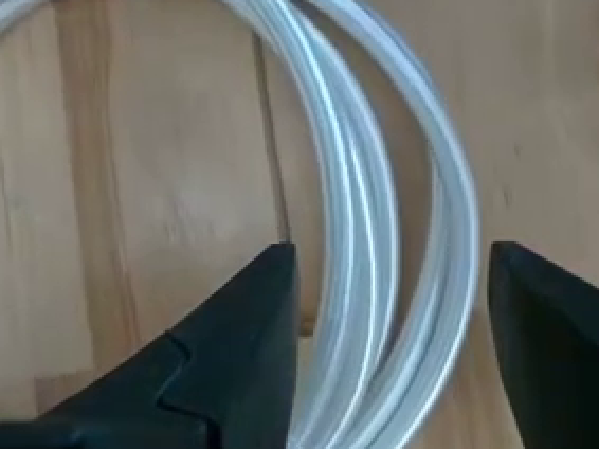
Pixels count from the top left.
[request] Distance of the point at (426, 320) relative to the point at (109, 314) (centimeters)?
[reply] About 6.8 cm, straight-line.
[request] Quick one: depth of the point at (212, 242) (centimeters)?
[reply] I'd estimate 15.2 cm.
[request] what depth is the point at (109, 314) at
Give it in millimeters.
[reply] The camera is 153 mm from the point at (109, 314).
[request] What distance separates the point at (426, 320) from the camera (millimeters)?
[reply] About 142 mm.
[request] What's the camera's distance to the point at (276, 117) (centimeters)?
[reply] About 15.2 cm.
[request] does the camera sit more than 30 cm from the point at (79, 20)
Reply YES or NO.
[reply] NO
